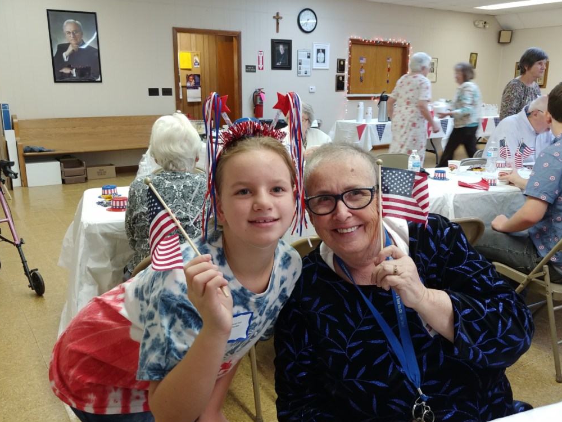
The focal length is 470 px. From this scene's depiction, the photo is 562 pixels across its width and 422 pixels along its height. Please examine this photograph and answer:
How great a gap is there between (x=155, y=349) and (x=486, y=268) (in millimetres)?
865

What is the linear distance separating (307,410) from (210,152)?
69 centimetres

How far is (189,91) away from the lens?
9770 millimetres

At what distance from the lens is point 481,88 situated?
1298cm

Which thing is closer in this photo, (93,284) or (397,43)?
(93,284)

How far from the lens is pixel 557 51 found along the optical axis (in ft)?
38.9

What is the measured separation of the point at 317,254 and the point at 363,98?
33.4 feet

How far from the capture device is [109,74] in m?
7.76

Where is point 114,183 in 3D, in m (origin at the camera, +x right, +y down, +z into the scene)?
(-2.56, -0.43, 7.24)

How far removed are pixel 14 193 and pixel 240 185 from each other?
6.60 meters

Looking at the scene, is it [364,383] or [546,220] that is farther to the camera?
[546,220]

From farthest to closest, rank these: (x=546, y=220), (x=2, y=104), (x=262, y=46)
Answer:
1. (x=262, y=46)
2. (x=2, y=104)
3. (x=546, y=220)

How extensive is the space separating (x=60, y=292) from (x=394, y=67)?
9.83m

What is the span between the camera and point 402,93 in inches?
192

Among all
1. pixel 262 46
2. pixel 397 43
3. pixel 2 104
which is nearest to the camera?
pixel 2 104

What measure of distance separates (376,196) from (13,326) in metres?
2.66

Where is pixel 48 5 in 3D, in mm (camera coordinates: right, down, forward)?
(-3529, -3103, 7111)

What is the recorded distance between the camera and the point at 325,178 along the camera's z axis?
3.89 ft

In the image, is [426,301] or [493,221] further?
[493,221]

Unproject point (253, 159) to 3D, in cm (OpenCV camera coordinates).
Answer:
(-6, -11, 103)

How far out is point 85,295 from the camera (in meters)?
2.52

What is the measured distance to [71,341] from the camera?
1243mm

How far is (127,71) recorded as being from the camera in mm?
7903
